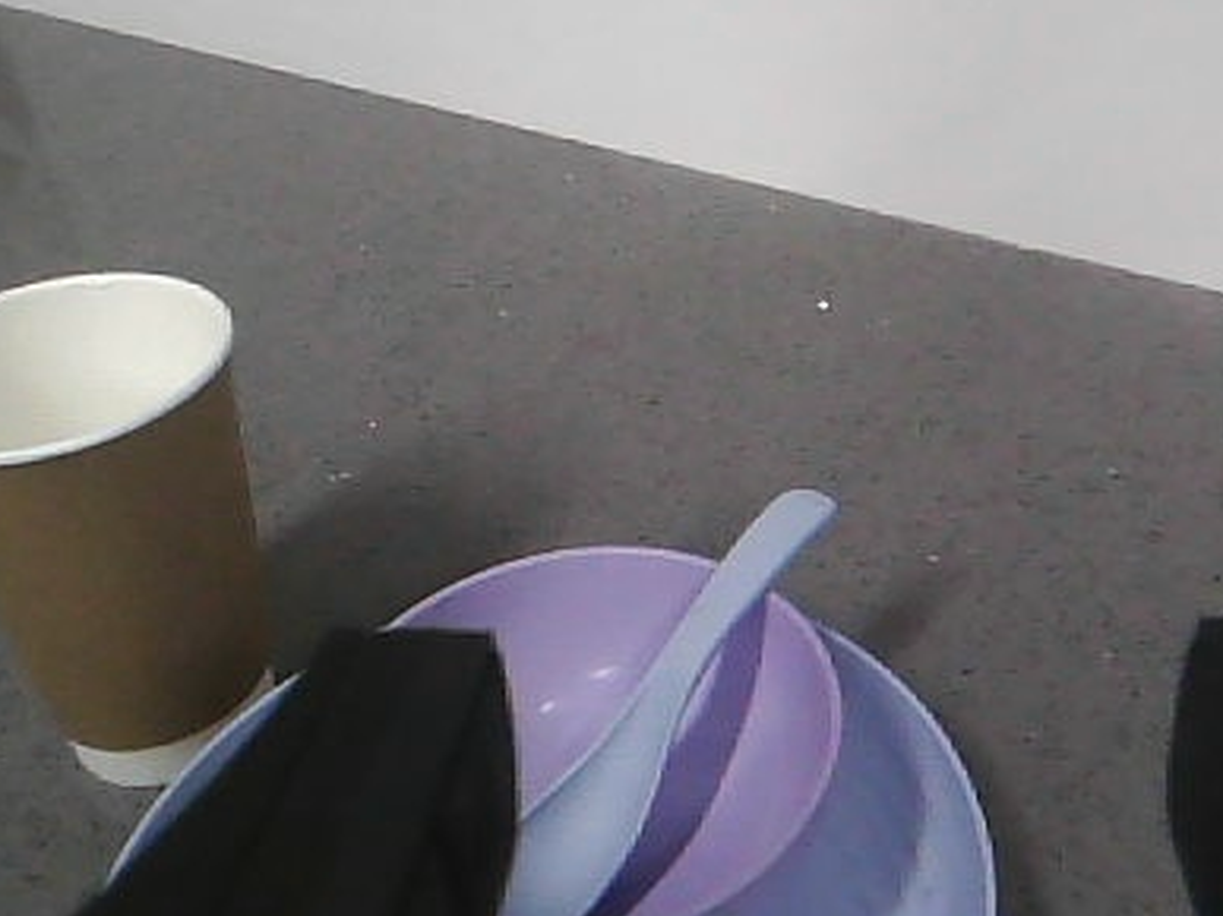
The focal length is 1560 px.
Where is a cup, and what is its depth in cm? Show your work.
Position in the image: (14, 399)
Endpoints: (2, 295), (254, 696)
Size in pixels = sqrt((254 - 2)^2 + (696 - 295)^2) = 474 px
Actual size: about 13.8 cm
Distance = focal length * actual size / size in pixels = 1560 * 13.8 / 474 = 45.4 cm
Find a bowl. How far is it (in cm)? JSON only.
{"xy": [583, 617], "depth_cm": 46.0}
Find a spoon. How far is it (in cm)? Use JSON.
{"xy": [576, 838], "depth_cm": 43.2}
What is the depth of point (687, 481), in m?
0.581
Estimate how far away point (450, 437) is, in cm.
60.6
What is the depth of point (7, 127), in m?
0.846
